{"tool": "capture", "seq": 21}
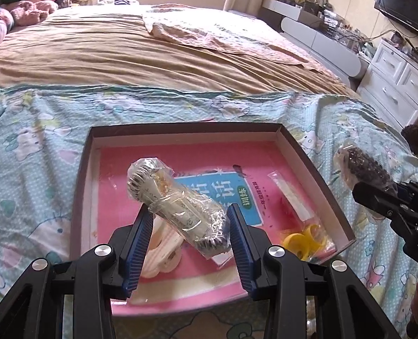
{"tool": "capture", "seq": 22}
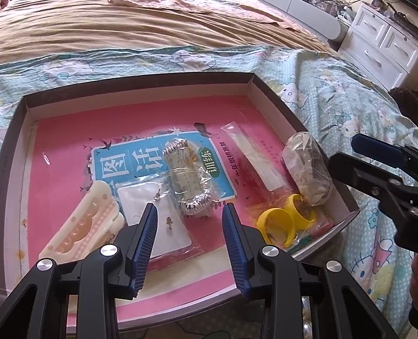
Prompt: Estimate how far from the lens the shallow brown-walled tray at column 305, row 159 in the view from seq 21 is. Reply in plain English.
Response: The camera's distance to the shallow brown-walled tray at column 305, row 159 in the view from seq 21 comes out to 12.1 in.

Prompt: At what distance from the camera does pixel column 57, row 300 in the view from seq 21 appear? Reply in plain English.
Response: The estimated depth of pixel column 57, row 300 in the view from seq 21 from the camera is 2.1 in.

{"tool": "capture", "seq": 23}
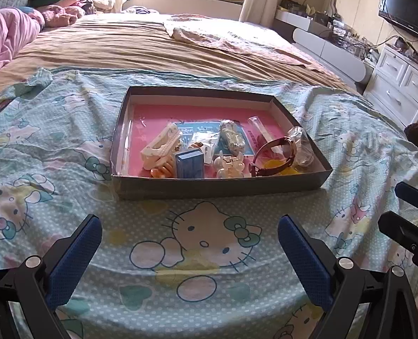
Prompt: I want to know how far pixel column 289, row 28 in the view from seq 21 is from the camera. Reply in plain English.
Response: The distance from the camera to pixel column 289, row 28 in the view from seq 21 is 70.7 in.

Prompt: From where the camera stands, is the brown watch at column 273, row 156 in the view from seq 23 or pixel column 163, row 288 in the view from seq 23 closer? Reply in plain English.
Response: Between pixel column 163, row 288 in the view from seq 23 and the brown watch at column 273, row 156 in the view from seq 23, the nearer to the camera turns out to be pixel column 163, row 288 in the view from seq 23.

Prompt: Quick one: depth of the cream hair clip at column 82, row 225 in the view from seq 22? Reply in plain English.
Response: The range from the camera to the cream hair clip at column 82, row 225 in the view from seq 22 is 4.8 in.

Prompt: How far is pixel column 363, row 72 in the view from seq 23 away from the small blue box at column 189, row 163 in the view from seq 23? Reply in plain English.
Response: Measured in 3D, the distance from pixel column 363, row 72 in the view from seq 23 to the small blue box at column 189, row 163 in the view from seq 23 is 68.2 in.

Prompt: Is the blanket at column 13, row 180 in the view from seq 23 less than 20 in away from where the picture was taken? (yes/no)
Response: Yes

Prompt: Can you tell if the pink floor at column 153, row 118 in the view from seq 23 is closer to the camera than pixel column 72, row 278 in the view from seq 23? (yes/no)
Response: No

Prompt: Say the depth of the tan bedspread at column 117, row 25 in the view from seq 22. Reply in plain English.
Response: The tan bedspread at column 117, row 25 in the view from seq 22 has a depth from the camera of 15.0 in.

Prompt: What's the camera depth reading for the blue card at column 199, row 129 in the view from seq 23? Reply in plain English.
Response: The distance between the lens and the blue card at column 199, row 129 in the view from seq 23 is 13.9 in.

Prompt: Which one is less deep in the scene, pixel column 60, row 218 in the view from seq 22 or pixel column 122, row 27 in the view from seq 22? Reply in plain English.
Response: Between pixel column 60, row 218 in the view from seq 22 and pixel column 122, row 27 in the view from seq 22, the lens is nearest to pixel column 60, row 218 in the view from seq 22.

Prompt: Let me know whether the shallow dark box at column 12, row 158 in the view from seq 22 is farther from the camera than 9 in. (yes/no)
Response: No

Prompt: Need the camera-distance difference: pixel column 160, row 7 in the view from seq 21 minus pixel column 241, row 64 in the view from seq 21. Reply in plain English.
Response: The distance from the camera to pixel column 160, row 7 in the view from seq 21 exceeds that to pixel column 241, row 64 in the view from seq 21 by 20.3 in.

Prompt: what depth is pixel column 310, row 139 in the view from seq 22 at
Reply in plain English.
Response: The camera's distance to pixel column 310, row 139 in the view from seq 22 comes out to 8.2 in.

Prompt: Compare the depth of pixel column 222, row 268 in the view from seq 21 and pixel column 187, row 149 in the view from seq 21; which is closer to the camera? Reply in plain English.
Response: When pixel column 222, row 268 in the view from seq 21 and pixel column 187, row 149 in the view from seq 21 are compared by distance to the camera, the closer is pixel column 222, row 268 in the view from seq 21.

